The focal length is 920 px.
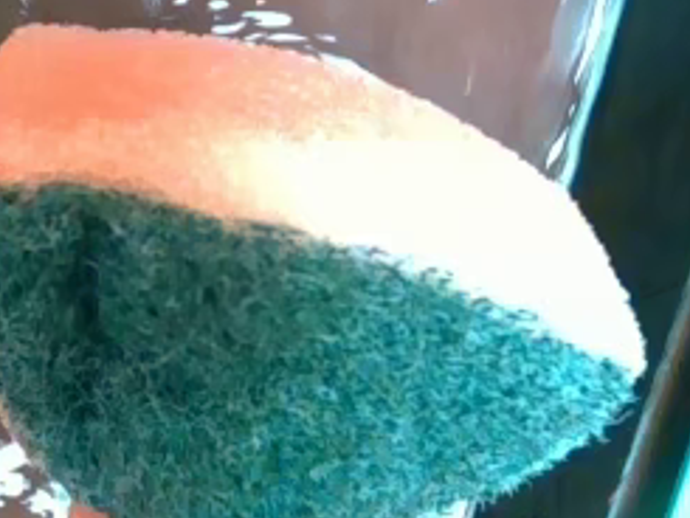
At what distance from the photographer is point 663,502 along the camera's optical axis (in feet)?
0.739

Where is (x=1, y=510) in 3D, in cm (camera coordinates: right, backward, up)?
(-7.8, -20.0, -5.7)

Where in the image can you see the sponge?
[274,333]

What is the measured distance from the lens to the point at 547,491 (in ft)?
0.685

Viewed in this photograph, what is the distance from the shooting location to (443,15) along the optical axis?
0.183m

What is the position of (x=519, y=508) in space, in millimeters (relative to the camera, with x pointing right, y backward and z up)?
(38, -217, -56)

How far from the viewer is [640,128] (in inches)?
7.27

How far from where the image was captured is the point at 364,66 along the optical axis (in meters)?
0.183

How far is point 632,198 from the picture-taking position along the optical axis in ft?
0.609

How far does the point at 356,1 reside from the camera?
17.8 cm

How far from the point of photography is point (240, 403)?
0.074 metres
